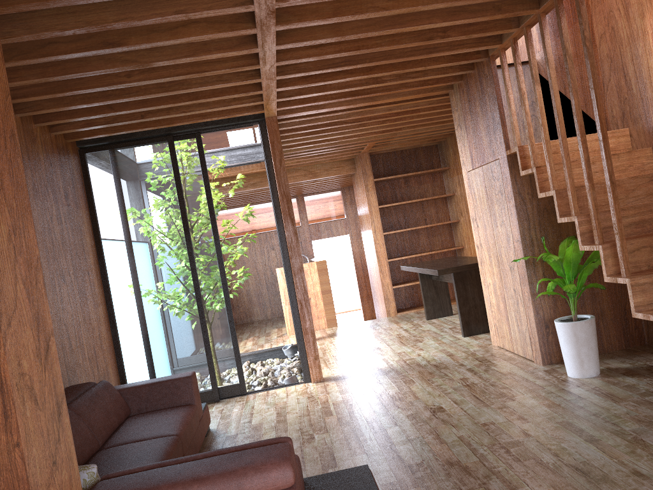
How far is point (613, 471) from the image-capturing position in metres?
2.39

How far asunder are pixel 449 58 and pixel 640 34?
124 cm

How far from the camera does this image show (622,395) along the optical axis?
128 inches

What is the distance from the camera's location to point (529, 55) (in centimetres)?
360

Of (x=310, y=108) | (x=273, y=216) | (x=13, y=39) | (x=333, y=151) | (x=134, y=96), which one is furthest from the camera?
(x=273, y=216)

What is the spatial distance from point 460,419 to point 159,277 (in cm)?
273

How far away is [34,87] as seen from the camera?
10.8 feet

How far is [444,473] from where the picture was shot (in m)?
2.65

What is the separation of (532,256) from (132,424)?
291 centimetres

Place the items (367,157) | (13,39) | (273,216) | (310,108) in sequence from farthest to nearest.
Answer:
(273,216) → (367,157) → (310,108) → (13,39)

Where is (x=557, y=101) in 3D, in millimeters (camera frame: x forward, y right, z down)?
(3398, 1334, -884)

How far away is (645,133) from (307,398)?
10.1ft

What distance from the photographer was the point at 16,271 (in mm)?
1368

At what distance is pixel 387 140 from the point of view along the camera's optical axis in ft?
23.3

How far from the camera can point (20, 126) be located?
11.8 ft

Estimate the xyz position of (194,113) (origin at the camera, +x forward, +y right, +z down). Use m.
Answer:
(4.26, -1.06, -1.02)

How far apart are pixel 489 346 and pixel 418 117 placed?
2529mm

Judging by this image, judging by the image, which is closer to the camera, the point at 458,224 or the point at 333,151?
the point at 333,151

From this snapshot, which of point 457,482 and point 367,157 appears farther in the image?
point 367,157

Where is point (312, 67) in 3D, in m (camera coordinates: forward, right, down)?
(3.75, -0.16, -1.20)

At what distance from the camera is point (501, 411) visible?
3333 millimetres

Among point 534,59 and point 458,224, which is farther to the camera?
point 458,224

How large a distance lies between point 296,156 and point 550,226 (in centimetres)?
377
